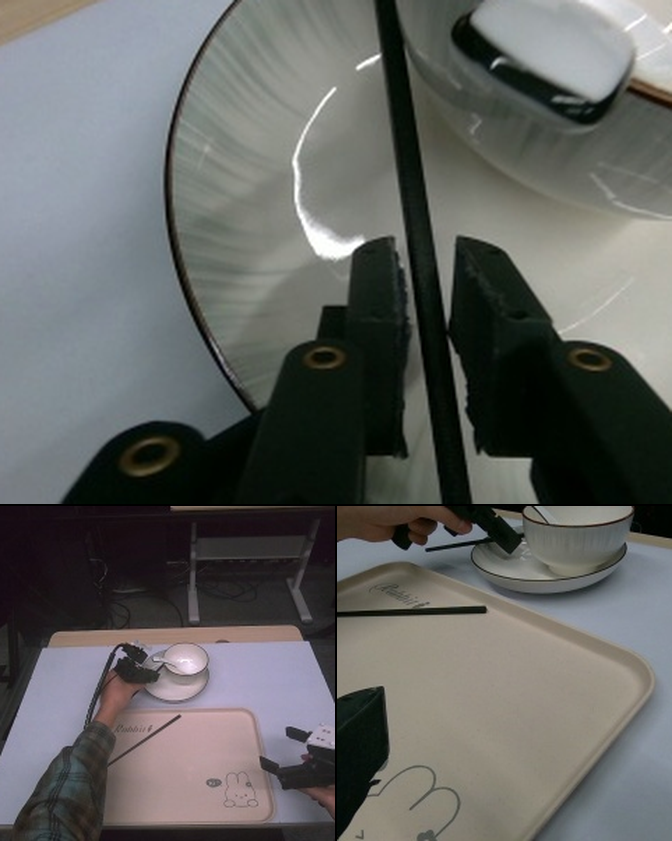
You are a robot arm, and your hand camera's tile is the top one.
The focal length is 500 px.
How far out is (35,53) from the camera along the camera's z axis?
0.527 feet

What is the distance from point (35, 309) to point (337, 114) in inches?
3.68

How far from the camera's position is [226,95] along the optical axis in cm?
12.5

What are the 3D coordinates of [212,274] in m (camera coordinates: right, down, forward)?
(-0.025, 0.005, 0.107)

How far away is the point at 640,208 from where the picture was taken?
3.77 inches

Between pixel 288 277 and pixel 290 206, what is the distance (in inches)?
0.81

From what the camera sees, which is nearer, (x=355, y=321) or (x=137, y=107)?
(x=355, y=321)

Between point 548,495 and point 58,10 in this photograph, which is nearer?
point 548,495

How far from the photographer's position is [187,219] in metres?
0.11

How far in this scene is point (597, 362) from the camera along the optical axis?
0.211 ft

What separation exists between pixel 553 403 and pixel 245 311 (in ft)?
0.22

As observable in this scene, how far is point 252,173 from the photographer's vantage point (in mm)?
129

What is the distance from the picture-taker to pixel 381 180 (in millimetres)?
138

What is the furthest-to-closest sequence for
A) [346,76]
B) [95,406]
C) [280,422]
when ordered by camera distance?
[346,76] > [95,406] > [280,422]

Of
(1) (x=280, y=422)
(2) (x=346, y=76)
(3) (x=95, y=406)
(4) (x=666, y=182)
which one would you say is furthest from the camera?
(2) (x=346, y=76)

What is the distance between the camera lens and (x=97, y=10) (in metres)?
0.17

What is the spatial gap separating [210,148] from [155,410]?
6.3 centimetres

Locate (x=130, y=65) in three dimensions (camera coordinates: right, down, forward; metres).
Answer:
(-0.063, -0.057, 0.159)

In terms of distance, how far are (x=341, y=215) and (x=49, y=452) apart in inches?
3.42

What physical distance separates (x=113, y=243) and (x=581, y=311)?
0.12 metres

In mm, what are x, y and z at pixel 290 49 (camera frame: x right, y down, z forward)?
(-12, -56, 139)

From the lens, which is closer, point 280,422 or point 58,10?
point 280,422

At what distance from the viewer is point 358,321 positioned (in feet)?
0.24
